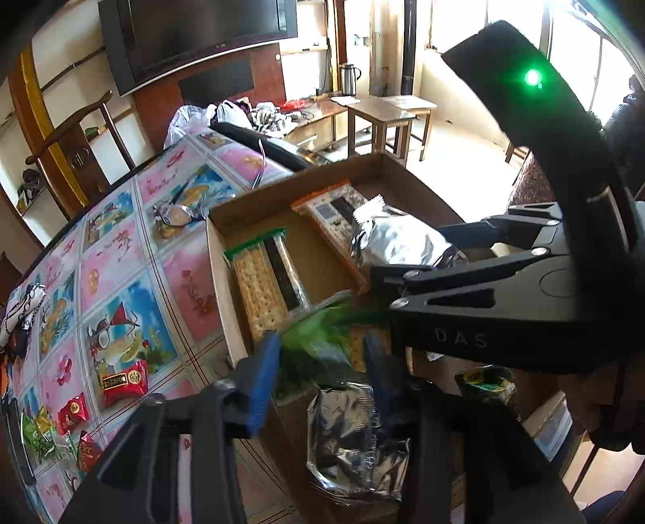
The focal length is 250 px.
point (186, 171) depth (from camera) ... 36 cm
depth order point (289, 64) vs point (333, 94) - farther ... Point (333, 94)
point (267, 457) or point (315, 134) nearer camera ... Point (267, 457)
